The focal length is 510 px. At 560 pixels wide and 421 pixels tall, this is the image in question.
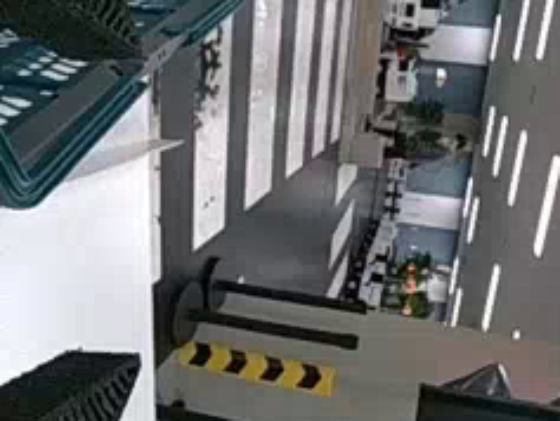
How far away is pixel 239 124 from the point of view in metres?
3.018

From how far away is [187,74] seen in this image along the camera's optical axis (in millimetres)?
2311

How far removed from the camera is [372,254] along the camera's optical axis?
10765 millimetres

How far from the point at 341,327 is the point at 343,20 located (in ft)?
12.481

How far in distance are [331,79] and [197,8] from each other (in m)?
5.203

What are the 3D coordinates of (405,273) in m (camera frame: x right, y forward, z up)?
(2.708, 10.856, -1.351)

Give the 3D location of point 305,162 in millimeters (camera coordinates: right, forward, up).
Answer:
(256, 4859, 460)

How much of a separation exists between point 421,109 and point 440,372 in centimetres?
1166.2

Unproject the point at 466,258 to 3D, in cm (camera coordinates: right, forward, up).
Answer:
(452.1, 1202.9, -117.6)

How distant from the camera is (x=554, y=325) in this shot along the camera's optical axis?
5.064 meters

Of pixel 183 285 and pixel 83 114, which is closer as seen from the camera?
pixel 83 114

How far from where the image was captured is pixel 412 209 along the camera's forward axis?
48.040 feet

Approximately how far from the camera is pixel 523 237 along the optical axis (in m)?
6.938

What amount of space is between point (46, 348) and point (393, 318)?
2.800 meters

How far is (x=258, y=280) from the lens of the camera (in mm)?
3893

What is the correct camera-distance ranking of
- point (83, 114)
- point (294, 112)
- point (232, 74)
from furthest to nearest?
point (294, 112), point (232, 74), point (83, 114)

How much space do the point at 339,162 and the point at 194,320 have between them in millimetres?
4418

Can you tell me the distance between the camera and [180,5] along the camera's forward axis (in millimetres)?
394

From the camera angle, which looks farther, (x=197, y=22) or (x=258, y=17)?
(x=258, y=17)

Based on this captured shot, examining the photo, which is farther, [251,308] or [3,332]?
[251,308]

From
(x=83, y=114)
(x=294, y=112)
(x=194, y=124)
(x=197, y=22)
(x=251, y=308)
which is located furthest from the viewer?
(x=294, y=112)

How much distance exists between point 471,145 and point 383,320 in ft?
38.389

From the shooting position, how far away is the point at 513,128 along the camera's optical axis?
29.265 feet
